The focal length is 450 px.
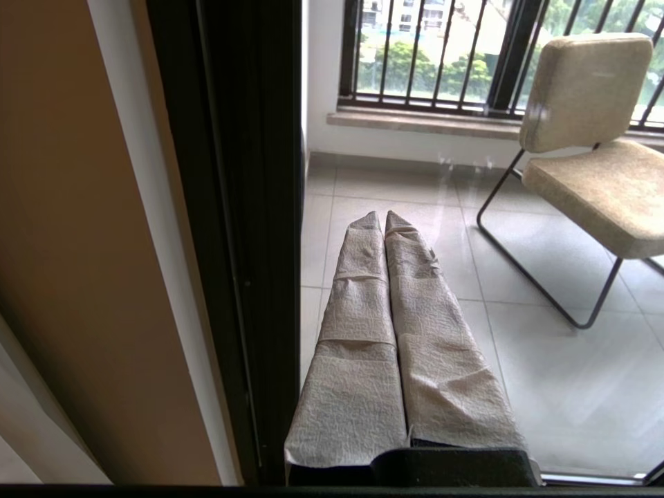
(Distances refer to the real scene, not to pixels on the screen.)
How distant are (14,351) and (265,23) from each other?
1.454ft

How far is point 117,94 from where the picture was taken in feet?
1.135

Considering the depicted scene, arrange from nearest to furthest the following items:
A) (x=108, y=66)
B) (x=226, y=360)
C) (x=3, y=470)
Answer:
1. (x=108, y=66)
2. (x=3, y=470)
3. (x=226, y=360)

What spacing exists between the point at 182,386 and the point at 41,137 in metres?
0.346

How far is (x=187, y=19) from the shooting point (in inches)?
14.96

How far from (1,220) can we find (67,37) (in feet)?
0.673

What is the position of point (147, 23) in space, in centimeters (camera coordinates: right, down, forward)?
(-15.3, -18.7, 38.2)

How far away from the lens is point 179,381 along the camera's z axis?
57.8 centimetres

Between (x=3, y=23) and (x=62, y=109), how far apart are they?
0.202ft

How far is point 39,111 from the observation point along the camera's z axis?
35.3cm

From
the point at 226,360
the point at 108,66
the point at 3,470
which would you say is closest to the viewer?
the point at 108,66

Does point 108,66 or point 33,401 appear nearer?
point 108,66

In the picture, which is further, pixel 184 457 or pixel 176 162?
pixel 184 457

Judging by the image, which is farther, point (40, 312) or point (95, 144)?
point (40, 312)

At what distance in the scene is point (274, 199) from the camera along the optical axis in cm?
56.5

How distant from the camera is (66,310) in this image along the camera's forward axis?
19.78 inches

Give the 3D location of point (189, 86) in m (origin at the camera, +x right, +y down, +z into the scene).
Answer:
(-0.128, -0.146, 0.416)

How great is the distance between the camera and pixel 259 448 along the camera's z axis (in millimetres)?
989

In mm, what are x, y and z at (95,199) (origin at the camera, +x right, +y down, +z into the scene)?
(-206, -43, 402)

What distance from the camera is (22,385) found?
1.599ft

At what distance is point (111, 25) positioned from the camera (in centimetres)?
33.4

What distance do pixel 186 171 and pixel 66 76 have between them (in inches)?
6.00

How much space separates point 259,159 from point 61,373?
37.4cm
